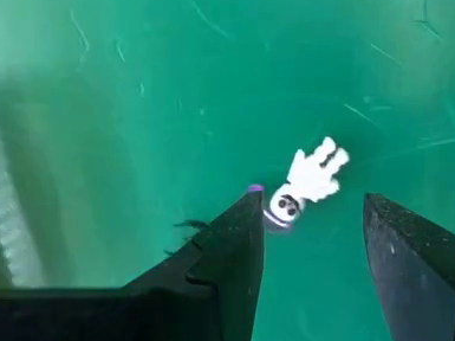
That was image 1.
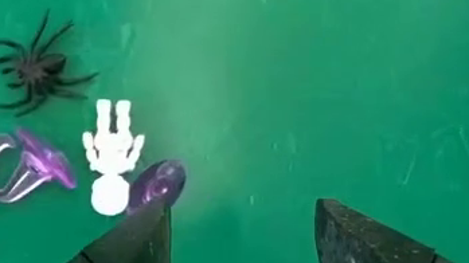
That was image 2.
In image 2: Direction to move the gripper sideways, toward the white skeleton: left.
